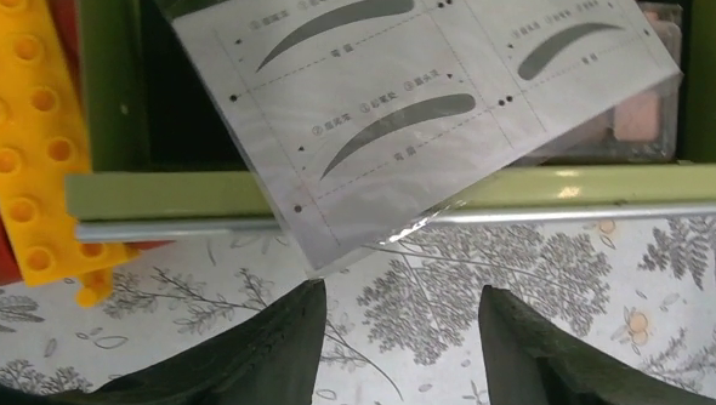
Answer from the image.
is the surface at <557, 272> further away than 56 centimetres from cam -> no
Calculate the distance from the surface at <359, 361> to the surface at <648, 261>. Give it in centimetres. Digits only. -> 14.9
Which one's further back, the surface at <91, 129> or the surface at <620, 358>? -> surface at <620, 358>
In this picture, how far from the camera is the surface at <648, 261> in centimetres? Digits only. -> 24.2
